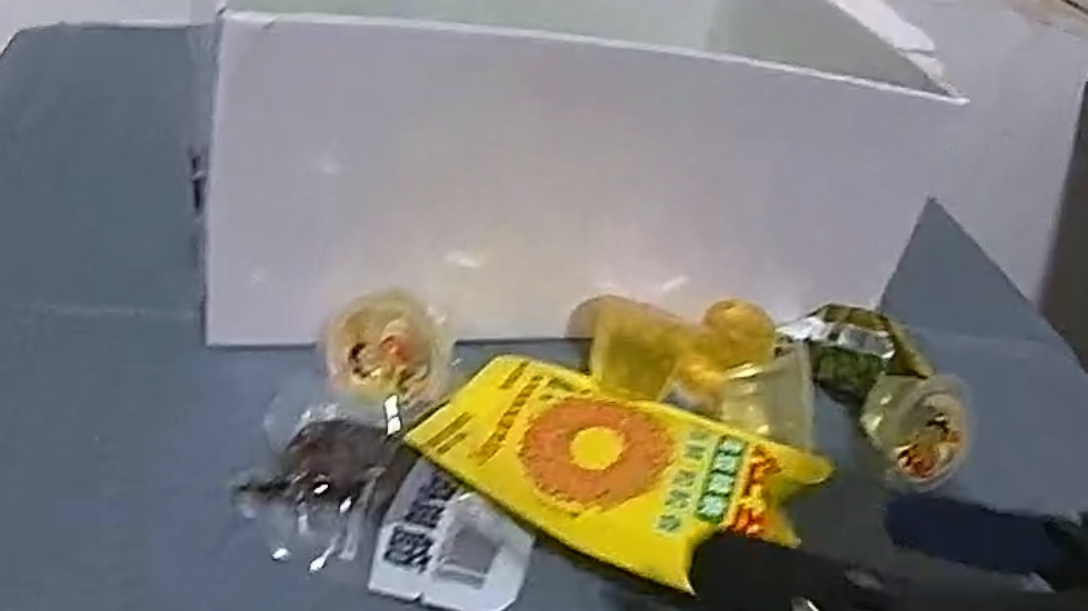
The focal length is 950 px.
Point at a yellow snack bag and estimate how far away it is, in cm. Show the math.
Pixel: (625, 482)
Opposite edges: (433, 413), (795, 538)
Apparent size = sqrt((795 - 433)^2 + (538 - 413)^2) = 383 px
Real size: about 11.8 cm
Distance from the camera = focal length * real size / apparent size = 950 * 11.8 / 383 = 29.3 cm
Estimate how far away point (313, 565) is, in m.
0.26
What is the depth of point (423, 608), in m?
0.25
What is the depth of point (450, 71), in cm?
26.8
